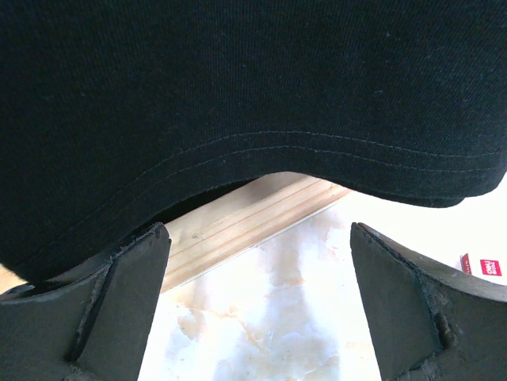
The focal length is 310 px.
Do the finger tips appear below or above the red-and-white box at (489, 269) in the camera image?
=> above
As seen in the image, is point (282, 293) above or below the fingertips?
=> below
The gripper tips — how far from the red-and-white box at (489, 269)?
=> approximately 5.9 inches
